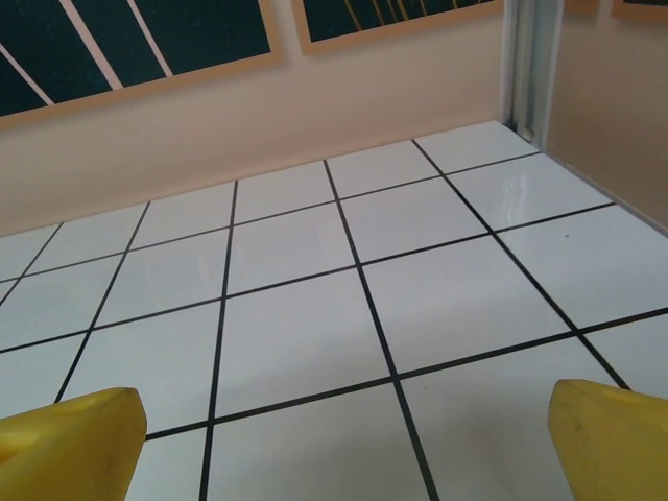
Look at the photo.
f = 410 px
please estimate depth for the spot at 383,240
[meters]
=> 0.318
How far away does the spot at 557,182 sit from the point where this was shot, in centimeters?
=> 33.8
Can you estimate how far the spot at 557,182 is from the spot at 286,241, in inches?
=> 9.0
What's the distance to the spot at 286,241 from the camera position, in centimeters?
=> 34.1
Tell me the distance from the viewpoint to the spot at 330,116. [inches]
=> 18.6
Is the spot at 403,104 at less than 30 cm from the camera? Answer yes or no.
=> No.
